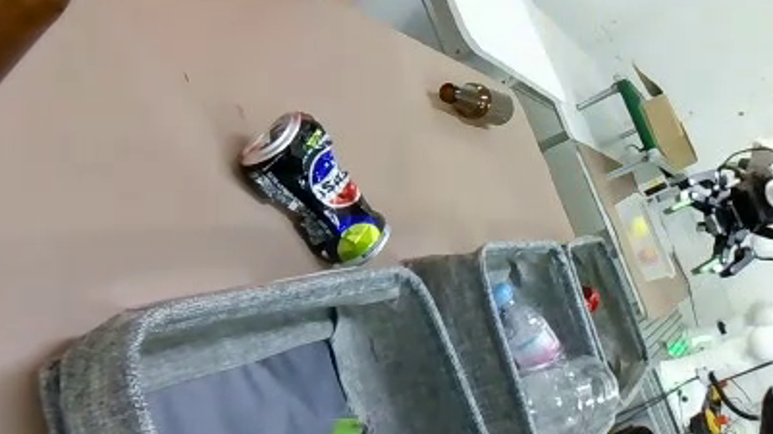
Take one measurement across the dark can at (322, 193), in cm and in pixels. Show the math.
Physical size ≈ 12.8 cm
Endpoints: (265, 135), (378, 251)
Size in pixels = √((378 − 265)² + (251 − 135)²) = 162 px
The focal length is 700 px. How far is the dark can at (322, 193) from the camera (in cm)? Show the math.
Depth = focal length × physical size ÷ size in pixels = 700 × 12.8 ÷ 162 = 55.3 cm
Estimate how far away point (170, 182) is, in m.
0.444
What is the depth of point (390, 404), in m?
0.531
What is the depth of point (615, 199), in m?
2.509
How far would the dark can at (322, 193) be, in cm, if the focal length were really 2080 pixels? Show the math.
Depth = focal length × physical size ÷ size in pixels = 2080 × 12.8 ÷ 162 = 164.3 cm
